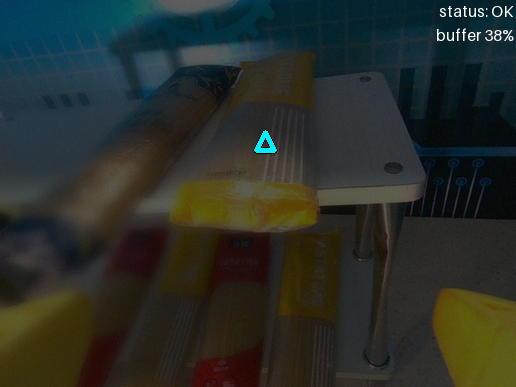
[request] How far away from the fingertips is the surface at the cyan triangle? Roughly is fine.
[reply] approximately 165 millimeters
